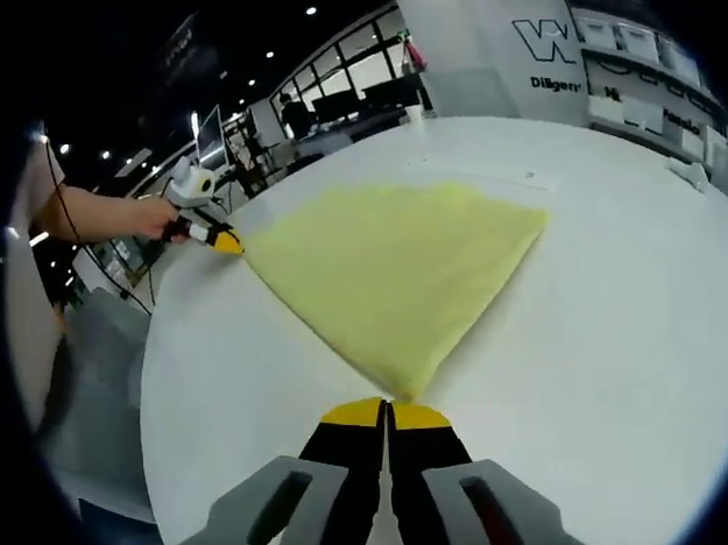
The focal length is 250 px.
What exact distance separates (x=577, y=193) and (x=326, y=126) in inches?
109.07

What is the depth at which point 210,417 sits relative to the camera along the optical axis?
0.144m

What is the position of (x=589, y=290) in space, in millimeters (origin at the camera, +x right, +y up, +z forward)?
(158, -10, 118)

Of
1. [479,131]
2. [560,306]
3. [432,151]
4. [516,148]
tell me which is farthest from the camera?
[479,131]

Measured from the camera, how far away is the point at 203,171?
31.5cm

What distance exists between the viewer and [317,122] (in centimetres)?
249.4

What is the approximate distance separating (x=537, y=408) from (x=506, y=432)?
0.021 meters

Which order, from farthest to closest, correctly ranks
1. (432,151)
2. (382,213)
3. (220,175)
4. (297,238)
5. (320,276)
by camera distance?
1. (220,175)
2. (432,151)
3. (297,238)
4. (382,213)
5. (320,276)

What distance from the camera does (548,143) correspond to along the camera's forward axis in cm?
35.7

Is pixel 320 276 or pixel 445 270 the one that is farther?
pixel 320 276

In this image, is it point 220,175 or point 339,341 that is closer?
point 339,341

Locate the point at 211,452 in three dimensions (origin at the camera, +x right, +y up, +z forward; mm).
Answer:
(-117, -129, 119)

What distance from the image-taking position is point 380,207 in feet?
0.992

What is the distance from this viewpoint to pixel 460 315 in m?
0.144

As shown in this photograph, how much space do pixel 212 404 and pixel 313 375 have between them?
102mm

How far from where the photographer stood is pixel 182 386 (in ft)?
0.597

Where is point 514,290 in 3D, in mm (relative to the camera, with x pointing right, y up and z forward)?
(103, -11, 147)

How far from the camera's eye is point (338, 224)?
0.306 m

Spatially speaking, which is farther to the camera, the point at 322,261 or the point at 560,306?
the point at 322,261

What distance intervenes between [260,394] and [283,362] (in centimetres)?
3.0

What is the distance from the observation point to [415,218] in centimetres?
25.3

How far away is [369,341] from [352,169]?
1.509 ft

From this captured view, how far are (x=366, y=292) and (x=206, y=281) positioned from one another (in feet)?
0.982
